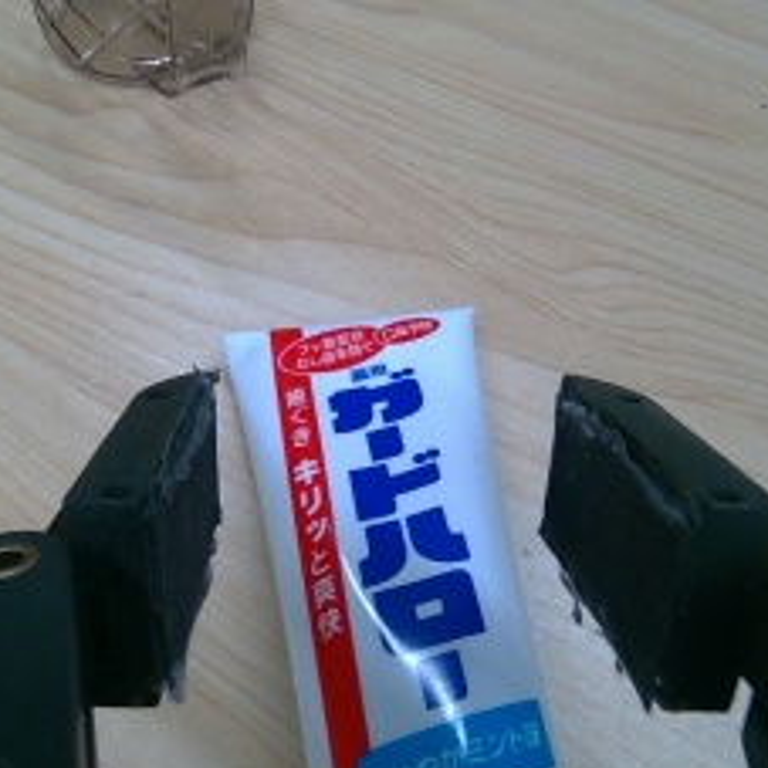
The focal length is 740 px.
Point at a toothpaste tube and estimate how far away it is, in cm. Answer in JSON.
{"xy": [356, 394], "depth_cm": 15.5}
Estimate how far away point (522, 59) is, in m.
0.25
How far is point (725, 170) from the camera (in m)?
0.22
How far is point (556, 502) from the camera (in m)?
0.11
